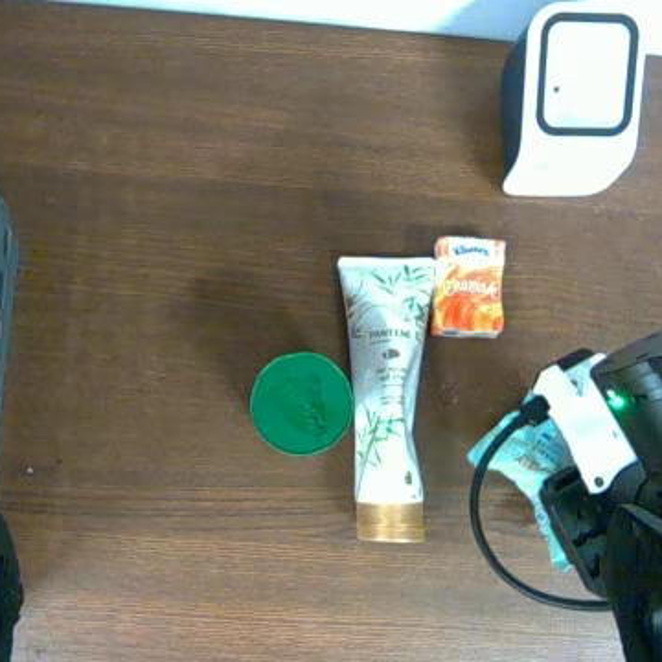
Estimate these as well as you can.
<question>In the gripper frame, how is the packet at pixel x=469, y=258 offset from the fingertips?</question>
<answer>right 118 mm / down 79 mm / forward 367 mm</answer>
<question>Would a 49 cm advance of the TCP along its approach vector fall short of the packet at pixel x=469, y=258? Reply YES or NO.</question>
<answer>NO</answer>
